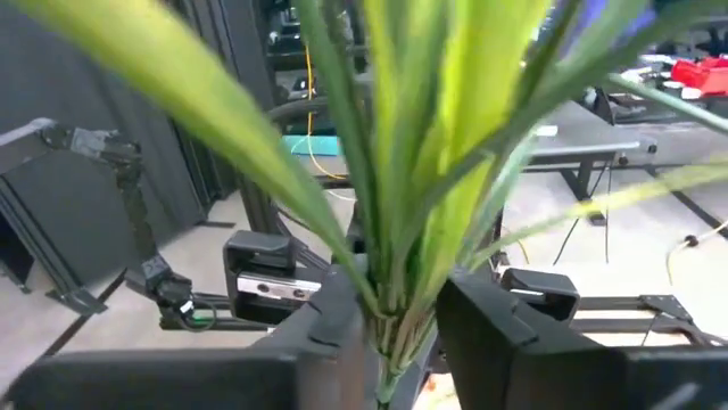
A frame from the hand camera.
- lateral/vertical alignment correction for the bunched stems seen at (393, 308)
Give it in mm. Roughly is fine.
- Left by 5 millimeters / down by 5 millimeters
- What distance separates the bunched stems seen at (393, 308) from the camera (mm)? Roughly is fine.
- Around 99 millimeters
